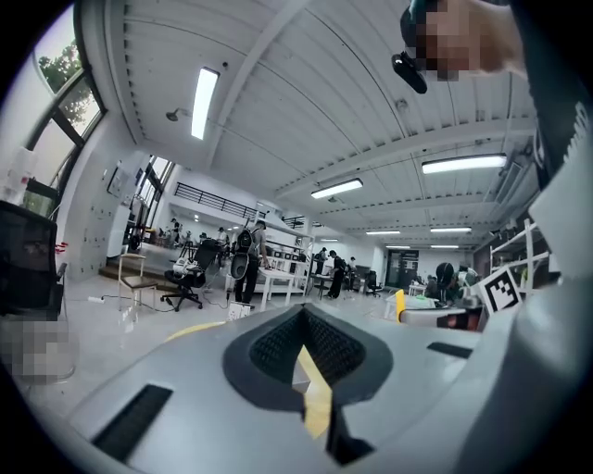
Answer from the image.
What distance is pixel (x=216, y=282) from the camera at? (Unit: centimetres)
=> 341.0
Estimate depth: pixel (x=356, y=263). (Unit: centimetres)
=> 502.1
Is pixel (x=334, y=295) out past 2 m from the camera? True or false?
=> True.
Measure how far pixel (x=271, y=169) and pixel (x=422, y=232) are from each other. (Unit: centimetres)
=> 531.9
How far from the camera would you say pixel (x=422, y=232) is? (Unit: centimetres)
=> 402.3
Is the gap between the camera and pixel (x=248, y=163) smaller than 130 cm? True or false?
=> False.
